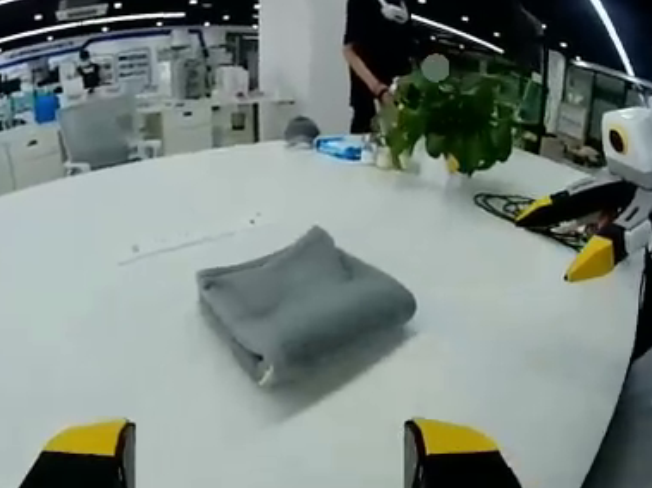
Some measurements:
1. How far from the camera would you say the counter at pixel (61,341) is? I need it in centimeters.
Approximately 30.9 centimeters.
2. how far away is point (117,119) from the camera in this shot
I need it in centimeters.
Point (117,119) sits about 206.4 centimeters away.
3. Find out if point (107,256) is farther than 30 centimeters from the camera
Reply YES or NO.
YES.
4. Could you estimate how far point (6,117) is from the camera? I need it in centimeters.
It's 365.0 centimeters away.
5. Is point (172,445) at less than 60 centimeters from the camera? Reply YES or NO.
YES.
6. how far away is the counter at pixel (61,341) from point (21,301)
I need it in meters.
The distance is about 0.127 meters.
